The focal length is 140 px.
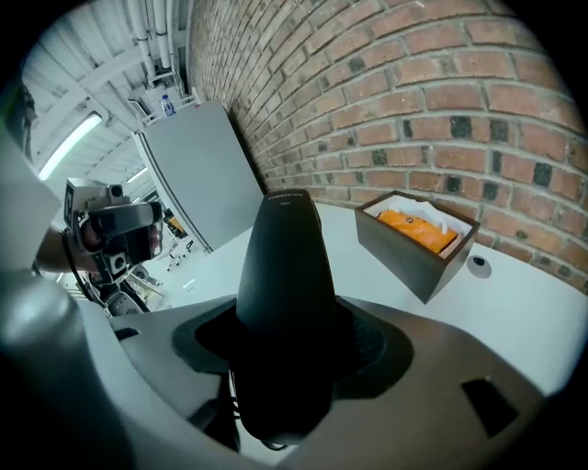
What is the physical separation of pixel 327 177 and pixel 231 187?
1.975 feet

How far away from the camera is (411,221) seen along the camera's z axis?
185 millimetres

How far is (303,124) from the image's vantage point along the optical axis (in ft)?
1.371

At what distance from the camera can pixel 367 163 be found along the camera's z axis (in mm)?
335

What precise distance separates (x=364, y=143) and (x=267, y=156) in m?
0.583

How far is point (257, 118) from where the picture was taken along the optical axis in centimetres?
59.0

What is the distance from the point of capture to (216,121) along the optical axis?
63.7 cm

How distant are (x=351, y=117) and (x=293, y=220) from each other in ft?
1.200

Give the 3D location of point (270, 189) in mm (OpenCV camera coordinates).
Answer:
(-148, -299, 987)

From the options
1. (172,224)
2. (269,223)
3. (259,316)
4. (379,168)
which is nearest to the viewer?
(259,316)

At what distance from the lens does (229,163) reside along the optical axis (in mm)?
759

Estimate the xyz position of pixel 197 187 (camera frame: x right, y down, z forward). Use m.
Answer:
(-0.546, -0.248, 0.701)

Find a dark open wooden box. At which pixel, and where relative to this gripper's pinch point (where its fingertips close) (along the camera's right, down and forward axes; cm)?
(418, 241), offset (18.3, -3.7, 4.5)

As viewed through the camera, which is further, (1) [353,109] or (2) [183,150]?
(2) [183,150]

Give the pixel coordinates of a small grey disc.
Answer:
(478, 267)

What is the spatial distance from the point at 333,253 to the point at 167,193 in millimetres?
893

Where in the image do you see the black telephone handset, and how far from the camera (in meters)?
[283,267], 0.094 meters

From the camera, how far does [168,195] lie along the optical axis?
0.623 metres

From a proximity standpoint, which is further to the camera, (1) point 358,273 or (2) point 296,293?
(1) point 358,273

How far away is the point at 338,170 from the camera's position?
42.9 cm

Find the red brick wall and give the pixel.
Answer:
(432,111)
